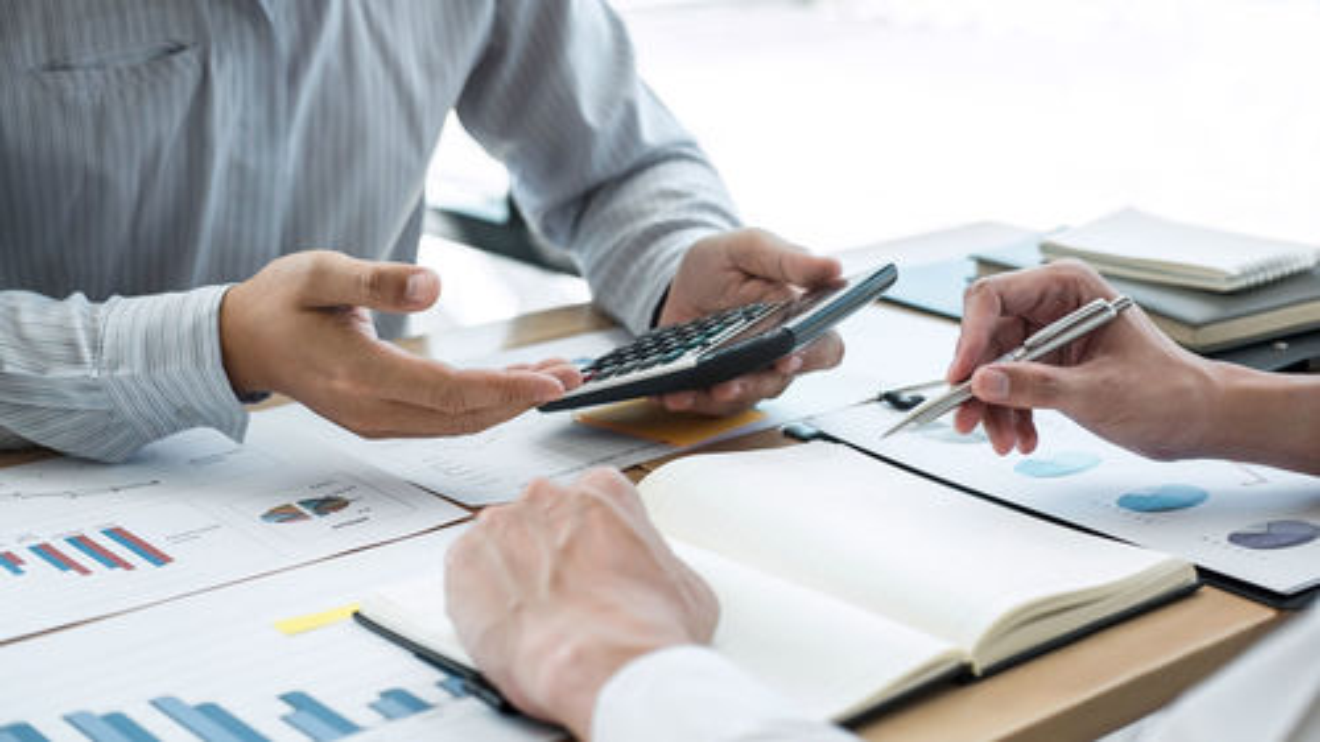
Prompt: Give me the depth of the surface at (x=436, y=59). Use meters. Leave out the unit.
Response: 1.379

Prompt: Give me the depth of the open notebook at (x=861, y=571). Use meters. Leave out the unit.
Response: 0.925

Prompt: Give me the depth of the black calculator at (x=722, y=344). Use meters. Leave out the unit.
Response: 1.114

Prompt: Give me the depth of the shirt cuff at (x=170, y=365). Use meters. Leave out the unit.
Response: 1.097

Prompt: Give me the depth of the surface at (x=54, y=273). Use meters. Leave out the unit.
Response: 1.274

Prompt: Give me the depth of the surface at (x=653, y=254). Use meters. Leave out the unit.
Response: 1.342

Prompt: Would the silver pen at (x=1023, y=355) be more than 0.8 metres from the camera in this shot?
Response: yes

